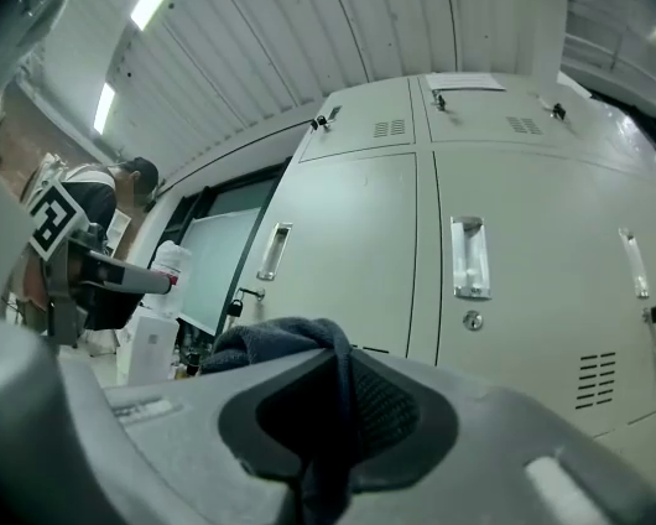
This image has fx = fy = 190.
[request] Compute the depth of the point at <211, 100> in camera coordinates. No need to be exact. Reply in plain English.
[reply] The picture puts the point at <211, 100> at a depth of 1541 millimetres.
[request] Of the point at <404, 301> and the point at <417, 191>, which has the smaller depth? Reply in plain English.
[reply] Comparing the point at <404, 301> with the point at <417, 191>, the nearer to the camera is the point at <404, 301>.
[request] The point at <183, 176> is how far from the camera? No need to be exact. Reply in plain English.
[reply] The point at <183, 176> appears at a camera distance of 2575 millimetres.
[request] how far the point at <211, 100> from the point at <228, 166>
No need to be exact. Reply in plain English.
[reply] The 3D distance between the point at <211, 100> and the point at <228, 166> comes to 853 millimetres.
[request] From this vantage point, how far off is the point at <228, 166>? No need to be exact. Reply in plain English.
[reply] Relative to the camera, the point at <228, 166> sits at a depth of 2197 millimetres.
[request] Report the depth value at the point at <384, 187>. No need to be exact. Reply in plain English.
[reply] The z-distance from the camera to the point at <384, 187> is 278 millimetres.
[request] how far away is the point at <416, 331> from the camera in this shot
No need to be exact. Reply in plain English.
[reply] The estimated depth of the point at <416, 331> from the camera is 185 millimetres.
[request] How far do you reckon the point at <417, 191> is from the point at <416, 331>? No need to be exact. Reply in plain English.
[reply] The segment joining the point at <417, 191> and the point at <416, 331> has a length of 198 millimetres.
